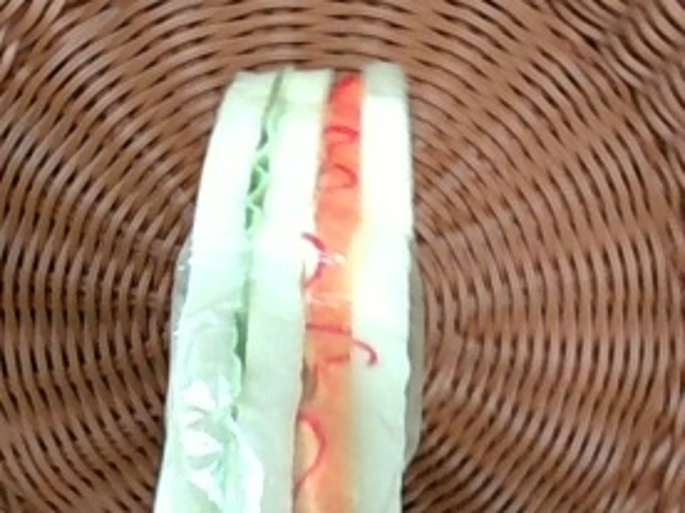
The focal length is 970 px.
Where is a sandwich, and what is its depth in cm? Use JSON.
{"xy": [286, 392], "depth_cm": 18.5}
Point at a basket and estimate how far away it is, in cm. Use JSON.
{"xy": [537, 291], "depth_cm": 27.8}
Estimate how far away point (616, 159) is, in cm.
27.3
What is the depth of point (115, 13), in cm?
26.8
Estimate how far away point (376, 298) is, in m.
0.194
